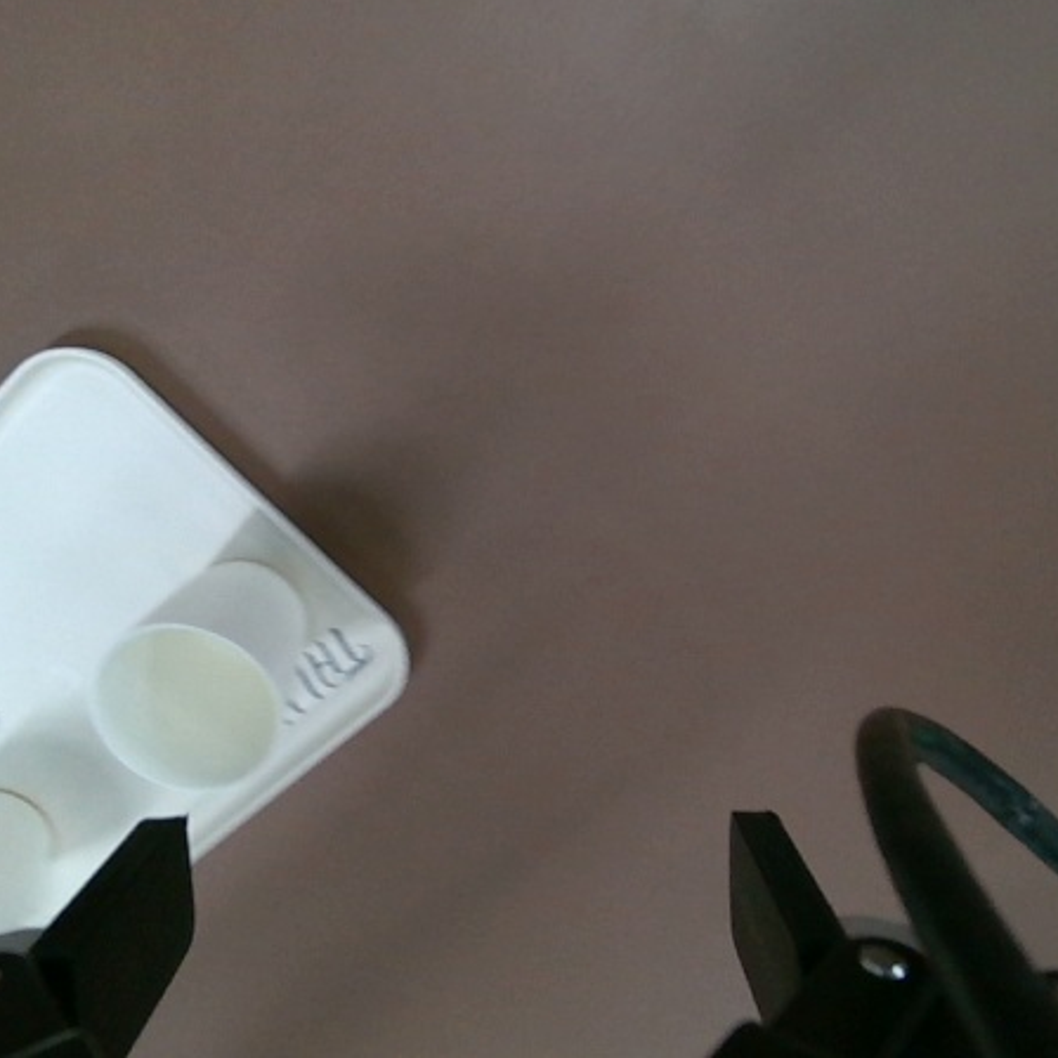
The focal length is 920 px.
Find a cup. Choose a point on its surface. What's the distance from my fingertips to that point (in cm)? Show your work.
Where the fingertips would meet: pixel (460, 827), depth ≈ 16.4 cm
Cup: pixel (187, 704), depth ≈ 37.9 cm
Forward = object depth − fingertip depth = 37.9 − 16.4 = 21.5 cm
Right of the fingertips ≈ -12.8 cm
Down from the fingertips ≈ 2.8 cm
Total distance = √(forward² + right² + down²) = √(21.5² + (-12.8)² + 2.8²) = 25.2 cm
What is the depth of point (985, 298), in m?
0.373
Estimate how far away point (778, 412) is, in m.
0.393
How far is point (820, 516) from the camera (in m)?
0.409
